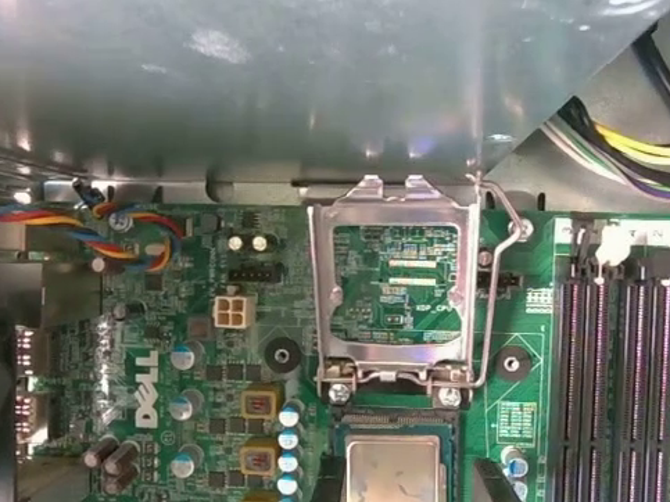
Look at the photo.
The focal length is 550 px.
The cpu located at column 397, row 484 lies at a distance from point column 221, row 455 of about 0.060 m.
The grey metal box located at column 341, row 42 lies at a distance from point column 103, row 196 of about 0.139 m.
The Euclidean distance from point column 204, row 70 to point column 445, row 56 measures 0.032 m.
